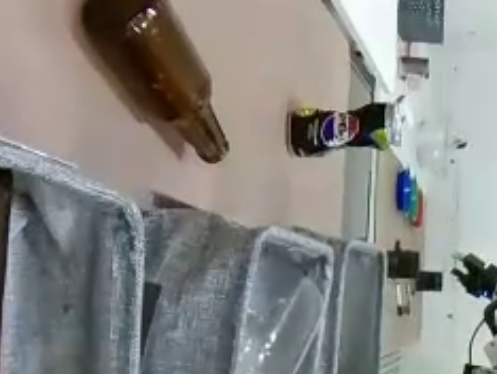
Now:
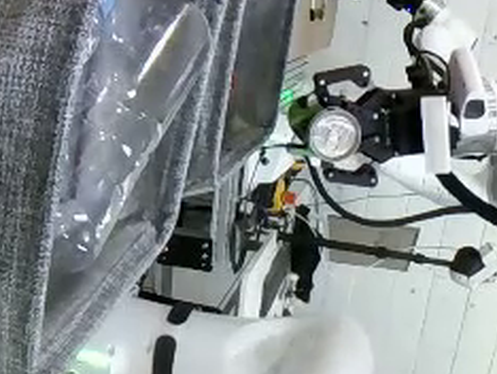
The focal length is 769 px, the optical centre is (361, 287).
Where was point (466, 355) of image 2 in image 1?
out of view
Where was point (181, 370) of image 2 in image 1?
out of view
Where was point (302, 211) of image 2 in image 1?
out of view
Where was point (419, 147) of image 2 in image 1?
out of view
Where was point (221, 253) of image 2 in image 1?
out of view
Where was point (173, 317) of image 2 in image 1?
out of view
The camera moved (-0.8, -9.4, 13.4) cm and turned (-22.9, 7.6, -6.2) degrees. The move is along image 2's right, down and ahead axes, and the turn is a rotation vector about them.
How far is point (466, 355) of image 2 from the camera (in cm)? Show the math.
Same point in image 1: out of view, so can't triangulate
Estimated depth ≈ 394.0 cm
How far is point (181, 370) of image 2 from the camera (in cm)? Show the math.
Same point in image 1: out of view, so can't triangulate
Estimated depth ≈ 87.0 cm
